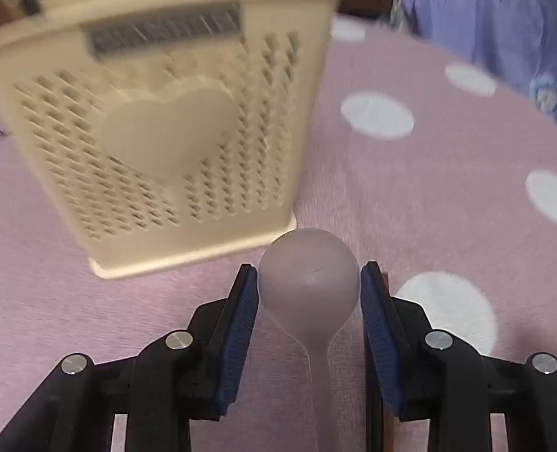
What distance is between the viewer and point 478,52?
0.587 meters

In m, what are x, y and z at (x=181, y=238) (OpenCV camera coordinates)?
(-0.054, 0.008, 0.196)

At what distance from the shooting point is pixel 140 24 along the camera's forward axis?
0.314ft

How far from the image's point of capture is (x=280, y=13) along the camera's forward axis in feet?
0.352

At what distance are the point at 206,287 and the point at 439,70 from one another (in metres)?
0.373

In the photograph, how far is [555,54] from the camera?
0.619 m

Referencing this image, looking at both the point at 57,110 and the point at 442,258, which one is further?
the point at 442,258

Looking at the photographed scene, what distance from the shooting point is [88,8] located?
8.5cm

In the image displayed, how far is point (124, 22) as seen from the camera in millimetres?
93

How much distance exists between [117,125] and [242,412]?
0.465ft

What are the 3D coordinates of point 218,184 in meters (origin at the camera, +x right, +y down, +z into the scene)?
(-0.029, -0.020, 0.171)

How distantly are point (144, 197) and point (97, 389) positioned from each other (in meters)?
0.106

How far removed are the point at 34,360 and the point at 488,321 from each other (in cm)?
27.2

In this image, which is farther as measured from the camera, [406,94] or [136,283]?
[406,94]

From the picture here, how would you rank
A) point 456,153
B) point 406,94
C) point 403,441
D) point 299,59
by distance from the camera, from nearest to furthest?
point 299,59 < point 403,441 < point 456,153 < point 406,94

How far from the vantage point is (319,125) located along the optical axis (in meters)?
0.297

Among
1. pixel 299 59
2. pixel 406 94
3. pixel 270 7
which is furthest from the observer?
pixel 406 94

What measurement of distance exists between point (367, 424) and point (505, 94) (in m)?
0.412

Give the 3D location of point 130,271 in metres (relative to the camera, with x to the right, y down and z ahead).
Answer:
(-0.088, 0.029, 0.202)

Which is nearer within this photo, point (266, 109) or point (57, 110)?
point (57, 110)

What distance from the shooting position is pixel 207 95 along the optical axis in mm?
126

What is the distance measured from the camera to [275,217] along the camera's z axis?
21.0cm

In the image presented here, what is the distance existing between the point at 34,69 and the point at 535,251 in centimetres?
31.6
